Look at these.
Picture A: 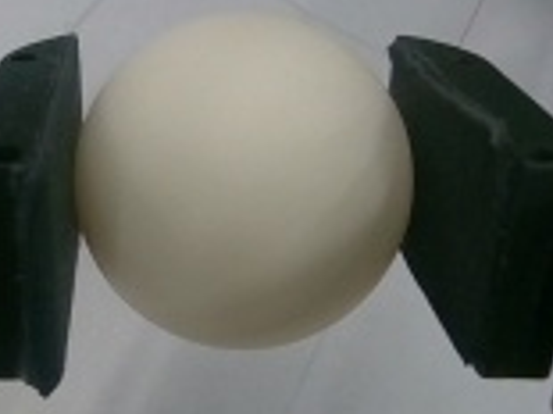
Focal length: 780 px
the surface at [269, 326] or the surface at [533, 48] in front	The surface at [269, 326].
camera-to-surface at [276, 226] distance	0.088 metres.
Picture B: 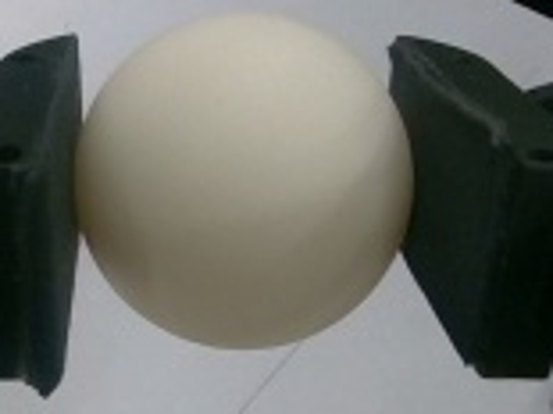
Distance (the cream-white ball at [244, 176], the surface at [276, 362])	0.221 metres.
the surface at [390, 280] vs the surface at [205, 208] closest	The surface at [205, 208].
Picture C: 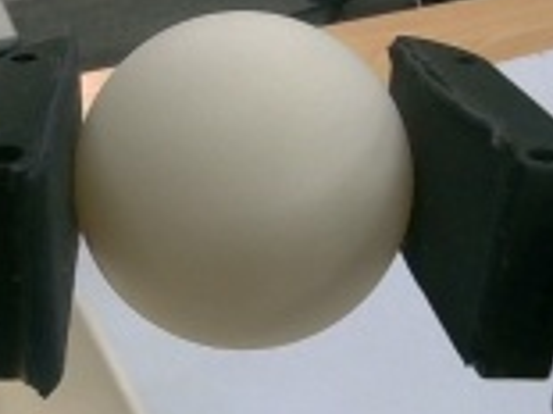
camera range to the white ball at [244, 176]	0.095 metres.
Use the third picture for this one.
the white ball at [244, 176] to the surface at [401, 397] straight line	0.273 metres.
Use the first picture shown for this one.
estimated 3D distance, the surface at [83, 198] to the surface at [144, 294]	0.015 metres.
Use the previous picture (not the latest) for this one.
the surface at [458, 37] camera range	0.488 metres.
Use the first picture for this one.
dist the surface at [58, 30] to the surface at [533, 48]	0.140 metres.
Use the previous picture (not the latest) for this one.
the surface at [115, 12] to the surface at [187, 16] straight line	0.042 metres.
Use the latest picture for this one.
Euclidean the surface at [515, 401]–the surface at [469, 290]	0.287 metres.
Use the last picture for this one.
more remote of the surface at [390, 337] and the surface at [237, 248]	The surface at [390, 337].
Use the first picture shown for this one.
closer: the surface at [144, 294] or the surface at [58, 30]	The surface at [144, 294].
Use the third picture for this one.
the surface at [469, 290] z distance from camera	0.093 metres.
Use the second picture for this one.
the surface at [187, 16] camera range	0.451 metres.
